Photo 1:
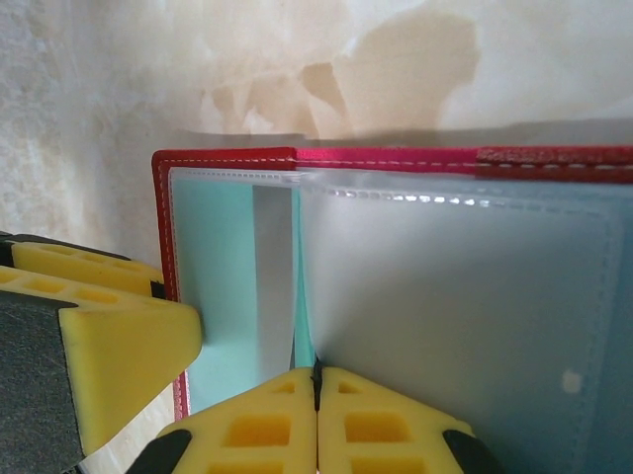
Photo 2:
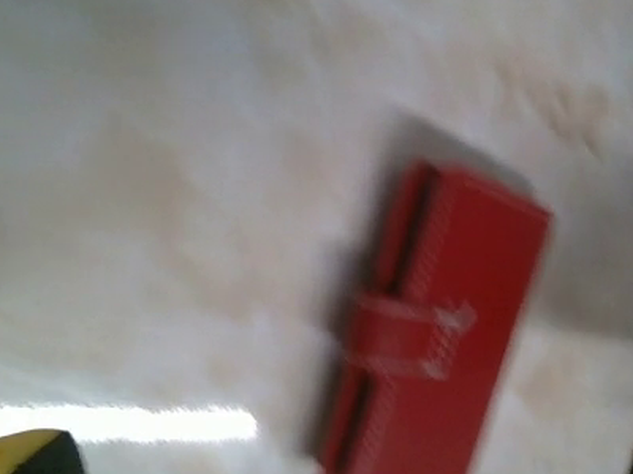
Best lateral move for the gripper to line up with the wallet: right.
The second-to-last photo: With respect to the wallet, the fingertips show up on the left side of the frame.
